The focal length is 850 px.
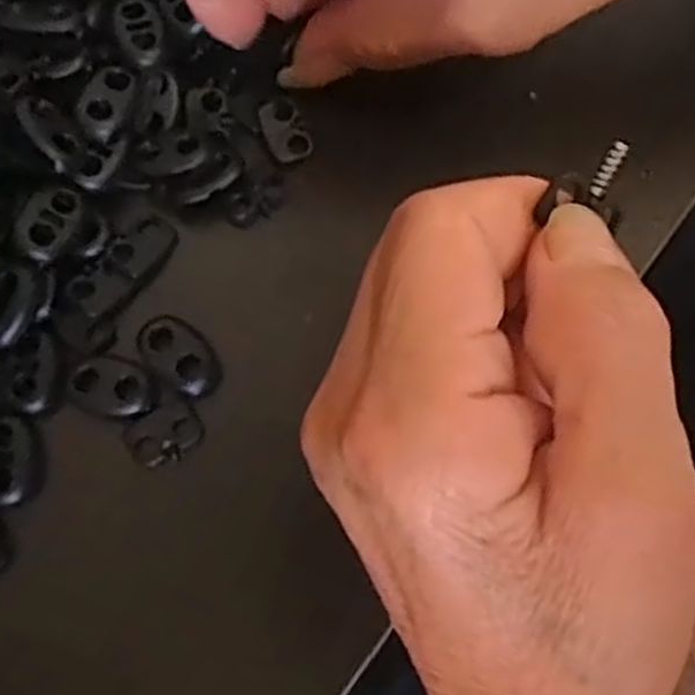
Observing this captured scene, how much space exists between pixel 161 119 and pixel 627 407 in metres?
0.145

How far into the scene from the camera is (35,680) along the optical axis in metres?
0.588

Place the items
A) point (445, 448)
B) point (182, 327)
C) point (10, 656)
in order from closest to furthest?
point (445, 448), point (182, 327), point (10, 656)

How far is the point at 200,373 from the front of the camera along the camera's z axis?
0.691ft

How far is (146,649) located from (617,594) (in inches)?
22.49

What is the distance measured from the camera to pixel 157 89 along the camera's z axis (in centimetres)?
22.3

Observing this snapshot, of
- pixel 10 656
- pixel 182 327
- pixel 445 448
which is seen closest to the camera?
pixel 445 448

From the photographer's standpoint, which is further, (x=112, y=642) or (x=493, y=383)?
(x=112, y=642)

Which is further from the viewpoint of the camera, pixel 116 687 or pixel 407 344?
pixel 116 687

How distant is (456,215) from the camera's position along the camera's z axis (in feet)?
0.490

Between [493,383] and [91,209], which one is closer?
[493,383]

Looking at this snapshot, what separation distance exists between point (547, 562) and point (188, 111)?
0.490 feet

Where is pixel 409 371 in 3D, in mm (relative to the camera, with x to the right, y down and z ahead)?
(10, 4, 141)

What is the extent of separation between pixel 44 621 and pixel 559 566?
0.563 m

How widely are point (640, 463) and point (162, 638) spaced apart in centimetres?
58.5

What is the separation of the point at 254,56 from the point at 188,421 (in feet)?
0.328

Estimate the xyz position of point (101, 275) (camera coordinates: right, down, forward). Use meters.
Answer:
(-0.063, -0.018, 0.216)

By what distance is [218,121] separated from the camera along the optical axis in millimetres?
225

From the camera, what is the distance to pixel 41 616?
61.7 centimetres

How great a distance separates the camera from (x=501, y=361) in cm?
14.5

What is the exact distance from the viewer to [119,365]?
0.686 feet

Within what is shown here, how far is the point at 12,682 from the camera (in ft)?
1.893

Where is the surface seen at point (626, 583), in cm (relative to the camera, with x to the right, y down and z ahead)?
(4.6, 3.9, 14.1)
